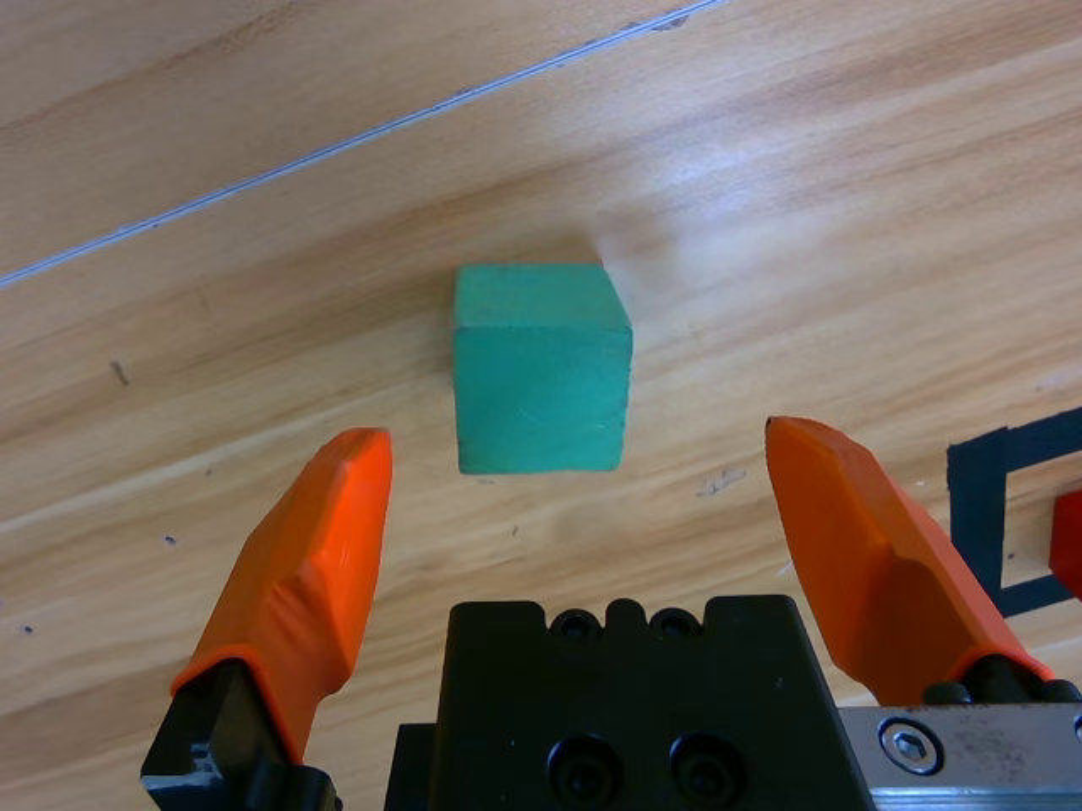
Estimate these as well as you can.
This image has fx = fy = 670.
**Question:** Suppose the picture is shown in a mirror. Does the black tape square then appear on the right?
A. no
B. yes
**Answer:** A

**Question:** If a cursor moved straight across the picture from right to left, would it pass the black tape square before the green cube at column 541, row 365?
A. no
B. yes
**Answer:** B

**Question:** In image coordinates where y increases downward, which object has the smaller y value: the black tape square or the green cube at column 541, row 365?
A. the black tape square
B. the green cube
**Answer:** B

